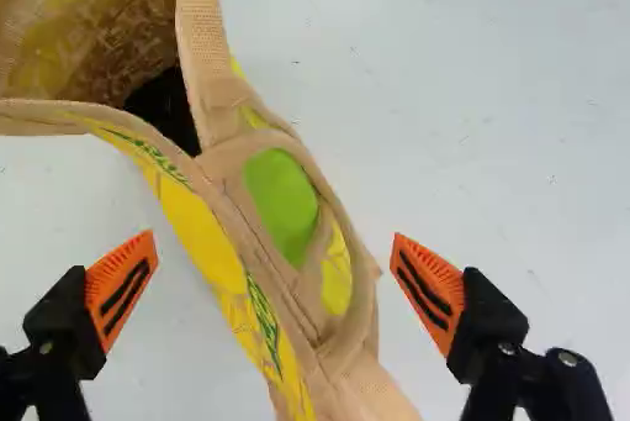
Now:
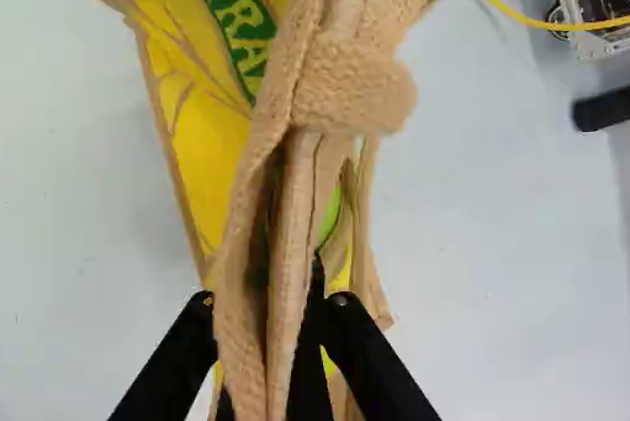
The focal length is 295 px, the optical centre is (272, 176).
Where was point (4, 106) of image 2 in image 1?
[68, 193]
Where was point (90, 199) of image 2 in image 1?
[166, 249]
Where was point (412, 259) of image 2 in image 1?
[523, 199]
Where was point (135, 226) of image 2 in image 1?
hidden
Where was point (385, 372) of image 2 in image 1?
on the gripper
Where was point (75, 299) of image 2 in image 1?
[186, 348]
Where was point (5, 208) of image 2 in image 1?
hidden
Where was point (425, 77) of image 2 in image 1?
out of view
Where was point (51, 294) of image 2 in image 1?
[163, 349]
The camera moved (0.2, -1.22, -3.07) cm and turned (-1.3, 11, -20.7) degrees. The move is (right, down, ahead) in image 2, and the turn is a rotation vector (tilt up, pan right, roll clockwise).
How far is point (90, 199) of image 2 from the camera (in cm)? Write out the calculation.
Same point in image 1: (166, 249)
Lens distortion: small
Corrected for the turn = (166, 249) rotated by (1.3, -11, 20.7) degrees = (78, 192)
Shift in x = 78 - 90 = -12 px
Pixels from centre = 78 - 272 = -194 px
Depth = (focal length × move right - pixels from centre × move ahead) / shift = (295 × 0.2 - (-194) × (-3.07)) / (-12) = (59 - 595.58) / (-12) = -536.58 / (-12) = 44.7 cm
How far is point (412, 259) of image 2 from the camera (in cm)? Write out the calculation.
Same point in image 1: (523, 199)
Lens distortion: small
Corrected for the turn = (523, 199) rotated by (1.3, -11, 20.7) degrees = (419, 257)
Shift in x = 419 - 412 = 7 px, too small to triangulate
Depth by eye ≈ 55.9 cm
